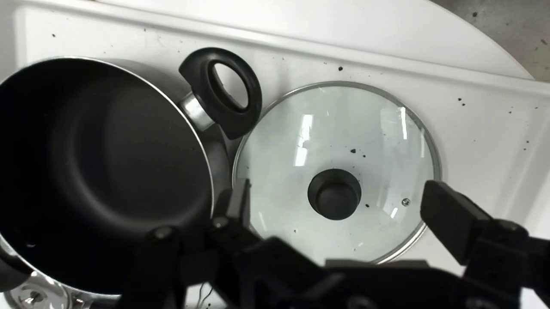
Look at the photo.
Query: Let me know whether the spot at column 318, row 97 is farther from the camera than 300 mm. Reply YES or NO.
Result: YES
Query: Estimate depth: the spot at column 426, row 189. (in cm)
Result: Roughly 16.0 cm
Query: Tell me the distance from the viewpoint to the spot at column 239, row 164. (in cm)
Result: Roughly 39.5 cm
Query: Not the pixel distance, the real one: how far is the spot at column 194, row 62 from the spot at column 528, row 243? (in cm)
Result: Roughly 25.4 cm
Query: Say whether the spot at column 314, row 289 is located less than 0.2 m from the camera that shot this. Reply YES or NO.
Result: YES
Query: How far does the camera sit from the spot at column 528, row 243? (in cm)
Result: Roughly 11.3 cm
